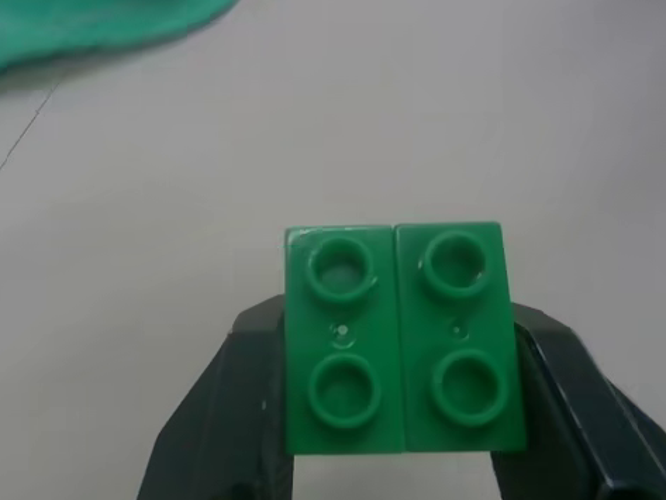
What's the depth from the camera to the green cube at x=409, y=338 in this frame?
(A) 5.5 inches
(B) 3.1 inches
B
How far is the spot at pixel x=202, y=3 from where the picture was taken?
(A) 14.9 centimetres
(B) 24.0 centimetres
B
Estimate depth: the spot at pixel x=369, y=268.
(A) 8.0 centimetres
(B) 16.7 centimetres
A
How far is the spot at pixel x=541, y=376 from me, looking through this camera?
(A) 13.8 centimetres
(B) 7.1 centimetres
B
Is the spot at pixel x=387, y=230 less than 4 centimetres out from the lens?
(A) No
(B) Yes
A
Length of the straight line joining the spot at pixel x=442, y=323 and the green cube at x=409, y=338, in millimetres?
5 millimetres
